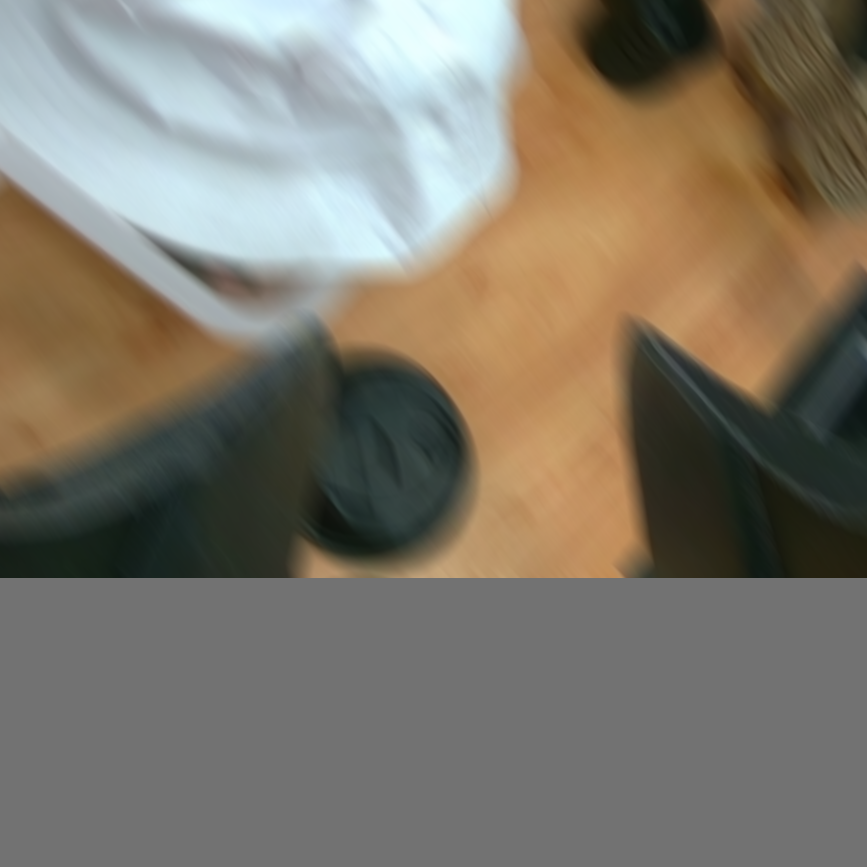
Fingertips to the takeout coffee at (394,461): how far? 192mm
